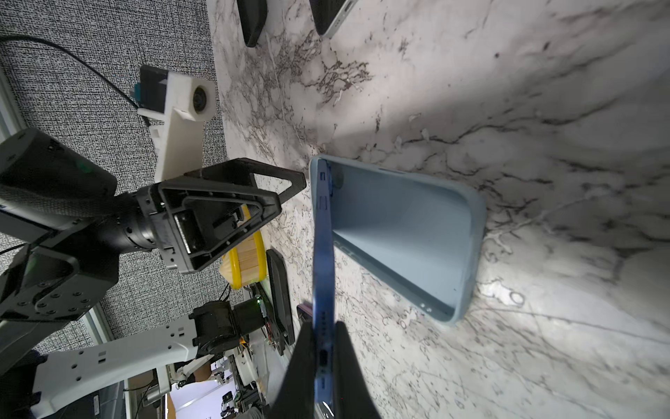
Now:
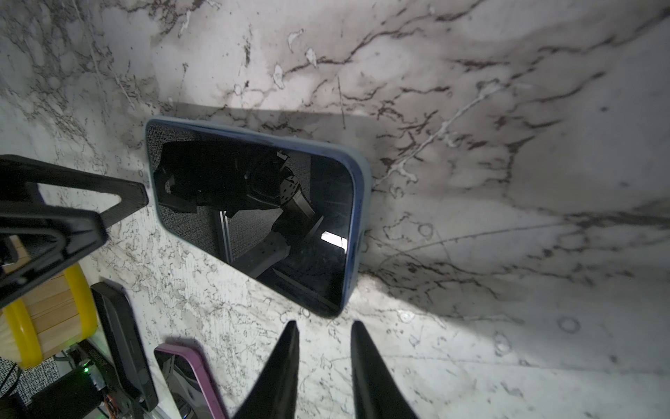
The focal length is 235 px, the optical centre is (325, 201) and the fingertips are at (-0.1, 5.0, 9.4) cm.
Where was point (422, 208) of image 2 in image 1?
[514, 278]
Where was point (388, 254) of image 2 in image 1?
[478, 305]
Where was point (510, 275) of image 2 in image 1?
[610, 374]
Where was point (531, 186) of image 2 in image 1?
[644, 297]
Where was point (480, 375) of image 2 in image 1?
out of view
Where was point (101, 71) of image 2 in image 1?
[286, 120]
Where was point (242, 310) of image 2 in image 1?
[355, 303]
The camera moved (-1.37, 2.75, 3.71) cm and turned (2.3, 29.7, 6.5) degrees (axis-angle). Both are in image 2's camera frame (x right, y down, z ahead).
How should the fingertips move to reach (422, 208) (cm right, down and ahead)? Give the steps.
Same point in image 1: (514, 278)
Lens distortion: small
Corrected for the turn = (514, 278) rotated by (-2.3, -29.7, -6.5) degrees = (370, 259)
Parallax in x = 370 - 422 = -52 px
Pixels from centre = 370 - 325 = 45 px
Depth = (focal length × move right - pixels from centre × move ahead) / parallax = (235 × (-1.37) - 45 × 3.71) / (-52) = (-321.95 - 166.95) / (-52) = -488.9 / (-52) = 9.4 cm
Right of the camera = (x - centre x) × depth / focal length = (422 - 325) × 9.4 / 235 = 3.9 cm
Down from the camera = (y - centre y) × depth / focal length = (208 - 201) × 9.4 / 235 = 0.3 cm
Offset = (right, down, depth) - fingertips = (3.9, 0.3, 9.4) - (-0.1, 5.0, 9.4) = (4.0, -4.7, 0.0) cm
If I closed now, would that point be between the fingertips? no
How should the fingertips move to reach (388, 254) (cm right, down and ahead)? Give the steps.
Same point in image 1: (478, 305)
Lens distortion: small
Corrected for the turn = (478, 305) rotated by (-2.3, -29.7, -6.5) degrees = (349, 289)
Parallax in x = 349 - 388 = -39 px
Pixels from centre = 349 - 325 = 24 px
Depth = (focal length × move right - pixels from centre × move ahead) / parallax = (235 × (-1.37) - 24 × 3.71) / (-39) = (-321.95 - 89.04) / (-39) = -410.99 / (-39) = 10.5 cm
Right of the camera ≈ 2.8 cm
Down from the camera ≈ 2.2 cm
Offset = (right, down, depth) - fingertips = (2.8, 2.2, 10.5) - (-0.1, 5.0, 9.4) = (2.9, -2.8, 1.1) cm
If I closed now, would that point be between the fingertips? no
